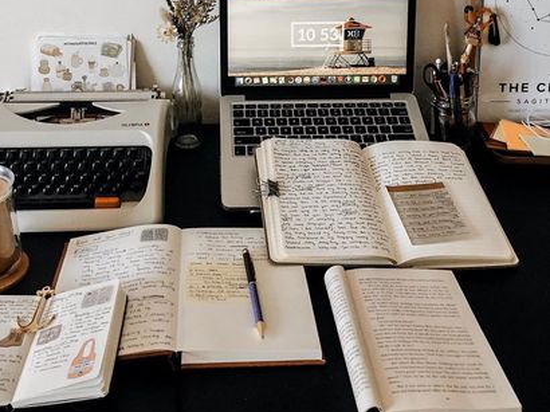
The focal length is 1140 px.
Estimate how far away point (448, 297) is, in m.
1.342
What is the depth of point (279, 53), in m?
1.668
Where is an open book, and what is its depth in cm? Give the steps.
Location: (199, 295)
Edge pixels: (65, 252), (317, 333)
Span in the image = √((317 - 65)² + (333 - 252)²) = 265 px
True span ≈ 31.3 cm
Depth = focal length · true span / span in the image = 1140 · 31.3 / 265 = 134.6 cm
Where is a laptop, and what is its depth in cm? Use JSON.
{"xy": [313, 59], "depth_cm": 167.3}
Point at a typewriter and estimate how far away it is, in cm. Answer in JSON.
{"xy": [73, 155], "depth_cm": 154.9}
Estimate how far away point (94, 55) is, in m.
1.729
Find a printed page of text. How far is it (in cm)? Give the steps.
Location: (427, 342)
Edge pixels: (362, 270), (484, 408)
Span in the image = √((484 - 362)² + (408 - 270)²) = 184 px
True span ≈ 20.7 cm
Depth = focal length · true span / span in the image = 1140 · 20.7 / 184 = 128.2 cm
